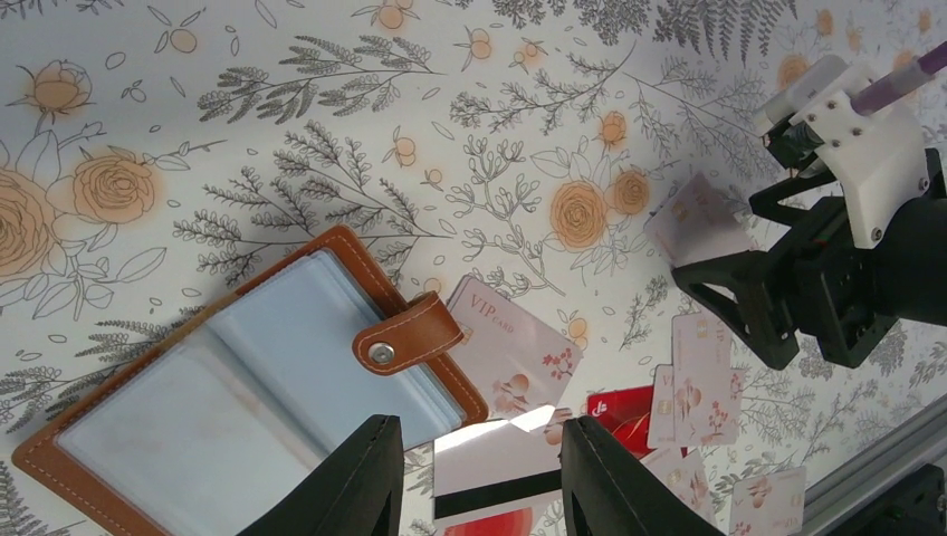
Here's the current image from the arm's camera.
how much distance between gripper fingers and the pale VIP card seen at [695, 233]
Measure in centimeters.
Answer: 27.0 cm
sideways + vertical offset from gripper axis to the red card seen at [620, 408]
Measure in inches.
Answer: 3.4 in to the right; 5.3 in down
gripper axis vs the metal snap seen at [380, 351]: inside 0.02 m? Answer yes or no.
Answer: no
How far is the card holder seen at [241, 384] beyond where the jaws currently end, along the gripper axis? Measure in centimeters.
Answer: 8.8 cm
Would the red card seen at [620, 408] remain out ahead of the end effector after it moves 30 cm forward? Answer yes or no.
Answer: no
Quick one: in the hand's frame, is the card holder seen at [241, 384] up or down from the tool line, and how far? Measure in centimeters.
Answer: 5.8 cm down
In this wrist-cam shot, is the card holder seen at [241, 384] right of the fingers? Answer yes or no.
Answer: no
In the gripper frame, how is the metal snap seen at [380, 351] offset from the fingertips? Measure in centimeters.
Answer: 4.0 cm to the left; 3.7 cm down; 8.4 cm forward
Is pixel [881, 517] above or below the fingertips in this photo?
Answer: below
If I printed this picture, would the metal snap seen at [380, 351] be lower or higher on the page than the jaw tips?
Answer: higher
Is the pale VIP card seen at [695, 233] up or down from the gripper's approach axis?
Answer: down
